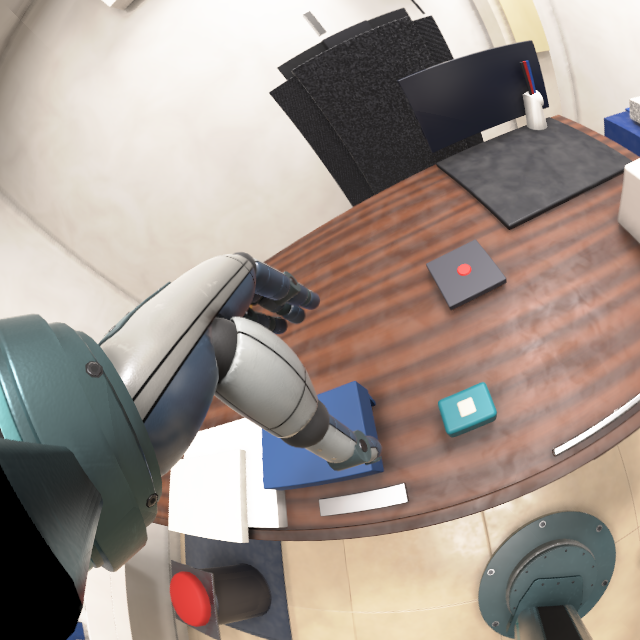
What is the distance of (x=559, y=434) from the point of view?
235mm

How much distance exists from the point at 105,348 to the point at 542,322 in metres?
0.466

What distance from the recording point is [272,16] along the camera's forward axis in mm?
736

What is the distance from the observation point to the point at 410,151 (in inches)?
32.03

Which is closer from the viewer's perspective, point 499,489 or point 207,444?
point 499,489

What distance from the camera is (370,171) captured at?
87.1cm

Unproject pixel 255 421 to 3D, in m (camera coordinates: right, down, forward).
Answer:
(-0.022, 0.035, 0.090)

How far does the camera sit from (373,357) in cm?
46.3

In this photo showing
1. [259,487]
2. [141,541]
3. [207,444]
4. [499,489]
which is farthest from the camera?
[207,444]

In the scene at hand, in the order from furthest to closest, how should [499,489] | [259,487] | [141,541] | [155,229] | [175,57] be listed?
[155,229], [175,57], [259,487], [499,489], [141,541]

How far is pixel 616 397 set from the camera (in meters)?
0.200

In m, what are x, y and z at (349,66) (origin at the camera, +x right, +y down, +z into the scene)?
(0.089, -0.762, 0.580)

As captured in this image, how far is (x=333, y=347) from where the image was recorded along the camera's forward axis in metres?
0.524

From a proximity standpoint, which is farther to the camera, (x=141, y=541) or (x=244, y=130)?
(x=244, y=130)

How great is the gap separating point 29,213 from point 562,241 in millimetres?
2899

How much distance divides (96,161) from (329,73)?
153.5cm

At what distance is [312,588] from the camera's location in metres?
0.844

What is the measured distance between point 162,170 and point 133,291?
1130 mm

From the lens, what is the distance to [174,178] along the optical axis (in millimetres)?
1357

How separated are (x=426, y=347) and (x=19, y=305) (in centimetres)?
226.7

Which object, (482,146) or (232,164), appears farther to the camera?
(232,164)

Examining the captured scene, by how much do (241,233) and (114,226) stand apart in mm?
959

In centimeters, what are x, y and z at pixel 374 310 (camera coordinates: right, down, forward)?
(10.3, -1.8, 51.5)
